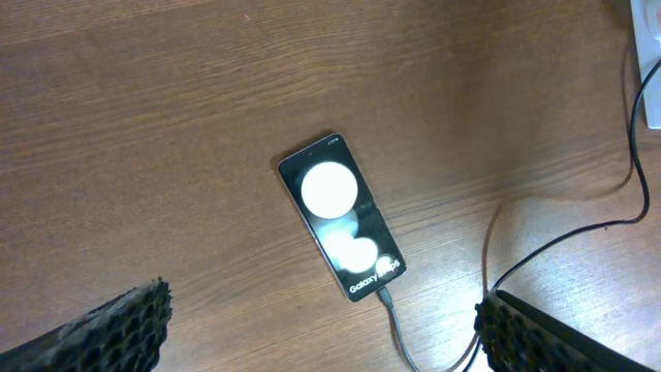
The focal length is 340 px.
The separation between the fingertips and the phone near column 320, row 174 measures 238 millimeters.
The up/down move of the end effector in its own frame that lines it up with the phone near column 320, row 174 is 61 millimeters down.
